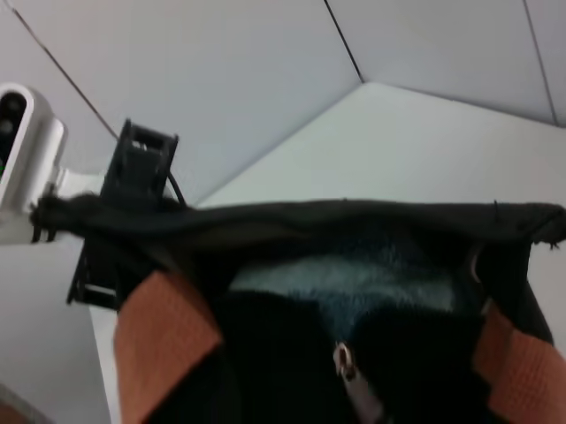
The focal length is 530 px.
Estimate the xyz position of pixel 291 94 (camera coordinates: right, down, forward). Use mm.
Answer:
(4, -200, 901)

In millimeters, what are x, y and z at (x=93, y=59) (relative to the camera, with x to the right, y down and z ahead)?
(-272, -215, 752)

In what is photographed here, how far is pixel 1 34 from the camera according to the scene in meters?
0.695

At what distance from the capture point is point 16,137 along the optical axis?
0.308 m

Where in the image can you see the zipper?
(345,360)

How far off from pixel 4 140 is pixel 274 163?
571mm

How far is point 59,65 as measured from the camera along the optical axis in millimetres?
738

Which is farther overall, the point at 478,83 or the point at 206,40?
the point at 206,40

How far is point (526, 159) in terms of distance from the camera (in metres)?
0.570

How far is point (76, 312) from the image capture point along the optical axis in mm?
866

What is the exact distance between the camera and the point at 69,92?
0.753 metres

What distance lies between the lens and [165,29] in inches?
30.66

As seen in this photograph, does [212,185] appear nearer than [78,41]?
No

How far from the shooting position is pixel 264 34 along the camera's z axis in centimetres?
84.4

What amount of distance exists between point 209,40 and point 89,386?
2.006 feet

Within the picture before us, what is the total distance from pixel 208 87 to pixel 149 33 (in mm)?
116

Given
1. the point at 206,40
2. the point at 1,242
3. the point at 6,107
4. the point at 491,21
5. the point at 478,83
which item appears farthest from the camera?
the point at 206,40

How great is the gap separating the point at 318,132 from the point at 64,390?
60.7cm
